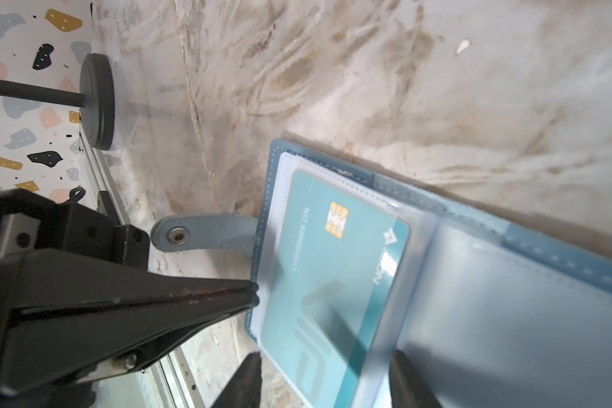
Would the black round-based post located at column 96, row 101 need to be nudged right or left to be horizontally centred in the image?
right
Which vertical direction in the frame gets the snap strap located at column 201, row 234 over to the black round-based post located at column 96, row 101?
up
Would a 3 centimetres advance of the gripper push its fingertips past the spot where they're even with the snap strap located at column 201, row 234?
no
Would going 10 centimetres forward take the gripper's fingertips beyond the black round-based post located at column 96, row 101?
no
For avoiding the snap strap located at column 201, row 234, which lateral direction is correct for the gripper?
right
